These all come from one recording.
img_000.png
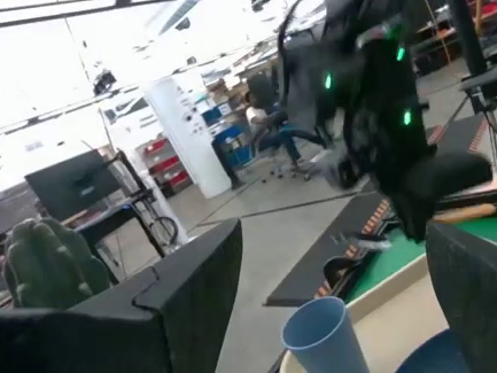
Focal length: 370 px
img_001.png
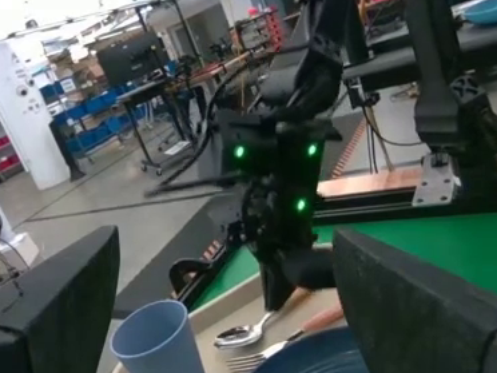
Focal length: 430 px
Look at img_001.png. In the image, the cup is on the left.
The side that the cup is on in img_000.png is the right.
